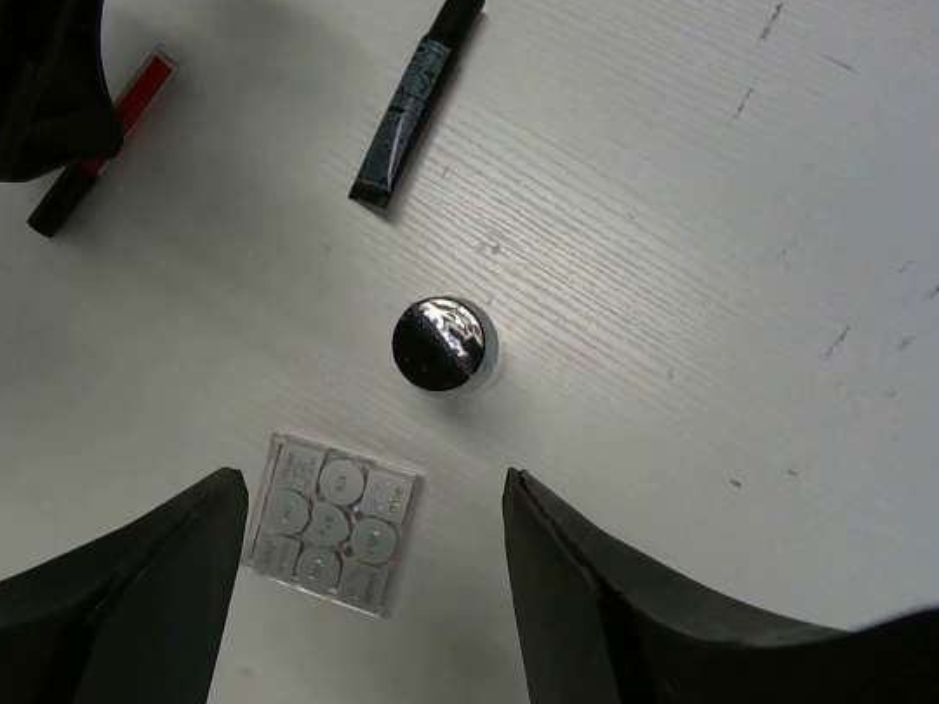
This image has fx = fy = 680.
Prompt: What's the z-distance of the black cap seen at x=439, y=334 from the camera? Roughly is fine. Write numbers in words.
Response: Twenty-one centimetres

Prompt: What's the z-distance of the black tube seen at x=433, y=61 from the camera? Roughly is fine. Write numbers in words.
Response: Twenty-eight centimetres

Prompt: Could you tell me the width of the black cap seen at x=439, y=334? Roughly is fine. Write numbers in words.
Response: Three centimetres

